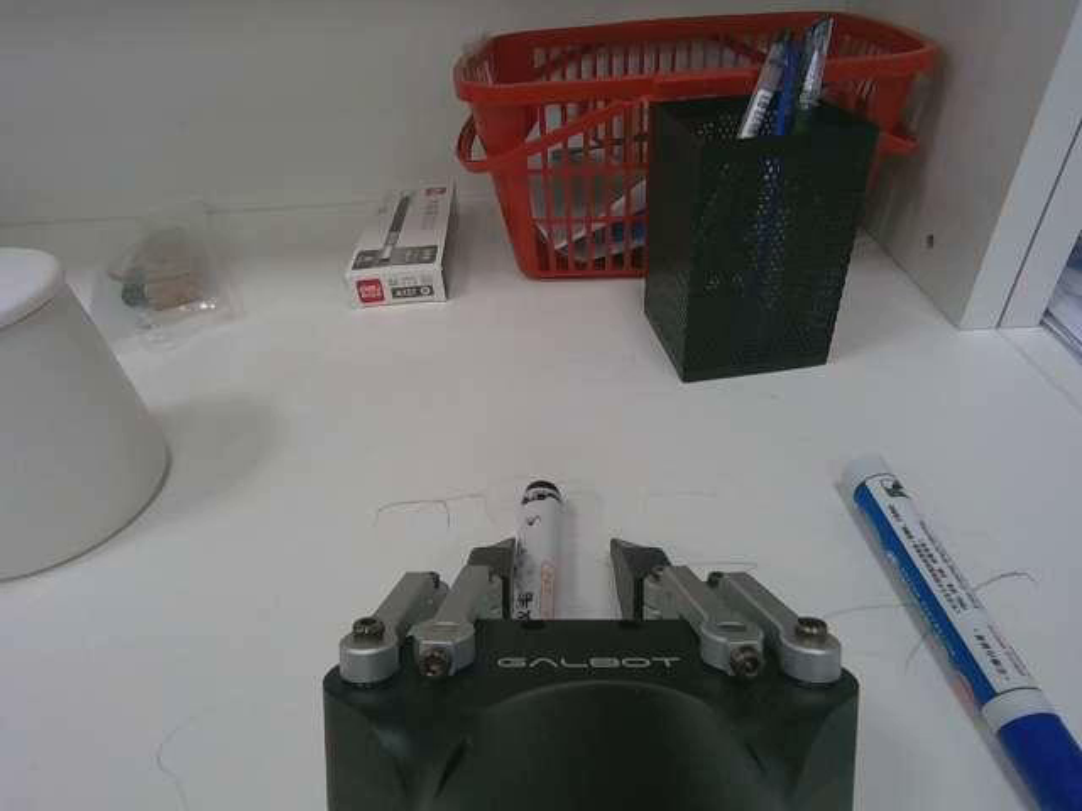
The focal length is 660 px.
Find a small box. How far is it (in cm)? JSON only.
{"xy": [403, 247], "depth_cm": 40.6}
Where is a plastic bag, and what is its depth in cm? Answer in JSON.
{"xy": [161, 281], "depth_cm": 41.4}
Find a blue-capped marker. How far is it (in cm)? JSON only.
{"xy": [939, 625], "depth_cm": 18.9}
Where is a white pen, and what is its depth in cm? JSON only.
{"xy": [541, 533], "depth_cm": 22.5}
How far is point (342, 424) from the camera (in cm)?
30.4
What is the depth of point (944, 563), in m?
0.200
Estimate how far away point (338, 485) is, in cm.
27.1
